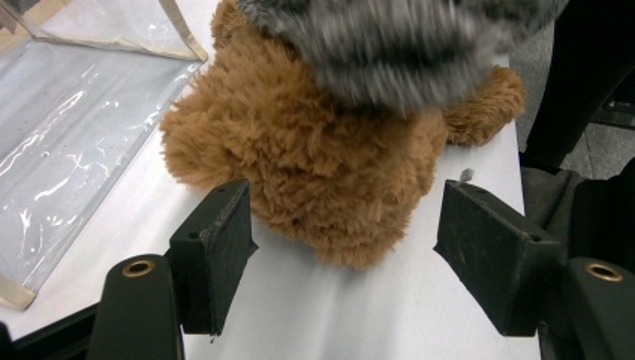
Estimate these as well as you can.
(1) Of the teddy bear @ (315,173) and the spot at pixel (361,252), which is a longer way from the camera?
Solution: It's the spot at pixel (361,252).
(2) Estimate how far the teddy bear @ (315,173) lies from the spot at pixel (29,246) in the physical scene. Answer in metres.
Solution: It's about 0.215 m.
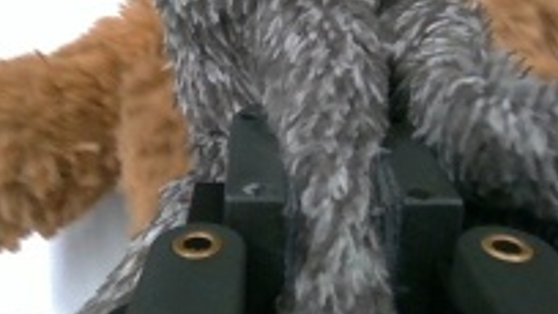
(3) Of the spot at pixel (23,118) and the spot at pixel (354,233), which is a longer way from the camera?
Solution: It's the spot at pixel (23,118).
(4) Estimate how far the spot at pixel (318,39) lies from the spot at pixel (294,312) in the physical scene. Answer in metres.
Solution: It's about 0.040 m.
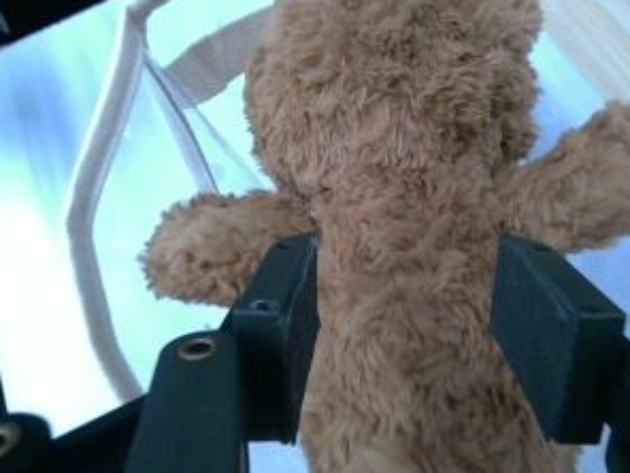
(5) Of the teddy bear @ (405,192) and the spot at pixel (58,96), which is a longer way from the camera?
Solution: It's the spot at pixel (58,96).
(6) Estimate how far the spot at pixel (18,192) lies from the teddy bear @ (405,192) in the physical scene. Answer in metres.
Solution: It's about 0.390 m.
